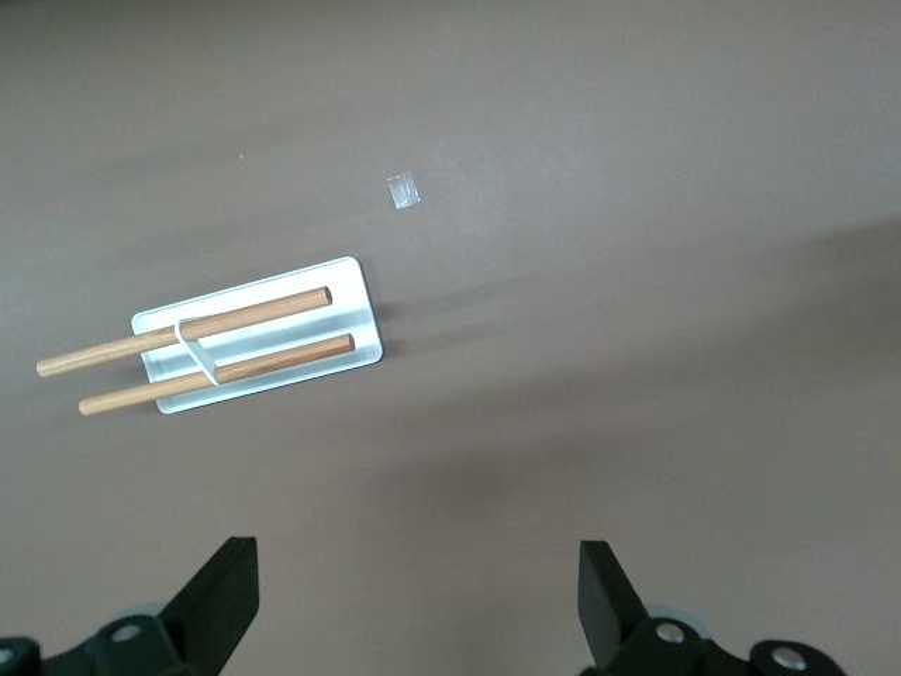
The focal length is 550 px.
Hey, is the small pale scrap within 1 m of your fingertips right now? (yes/no) Yes.
In gripper-forward terms, how far away is the white tray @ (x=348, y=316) from the tips in m? Round it. Approx. 0.37 m.
Determine the vertical component, in the gripper camera image, of the white tray's offset from the gripper's pointing line. Measure in m. Round it. 0.06 m up.
Which side of the fingers is the white tray on, and how far over in m? Round it. 0.09 m to the left.
